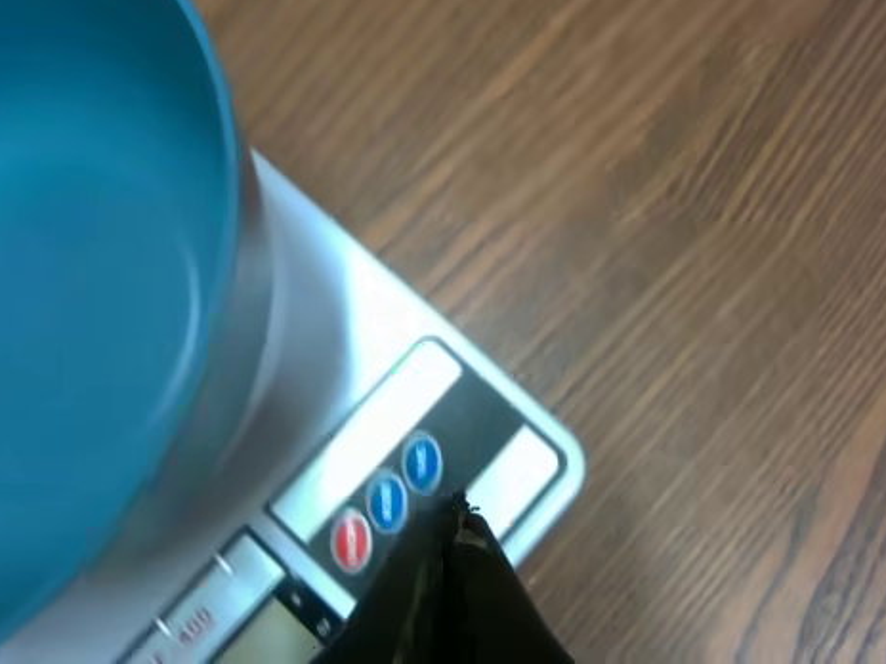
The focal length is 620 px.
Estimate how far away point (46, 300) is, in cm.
17.1
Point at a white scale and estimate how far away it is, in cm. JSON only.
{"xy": [472, 407], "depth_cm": 17.6}
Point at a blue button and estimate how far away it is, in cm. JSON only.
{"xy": [424, 462], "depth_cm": 17.3}
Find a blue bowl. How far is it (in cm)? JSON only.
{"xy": [16, 264], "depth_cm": 17.3}
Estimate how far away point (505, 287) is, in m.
0.204
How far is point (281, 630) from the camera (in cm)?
16.5
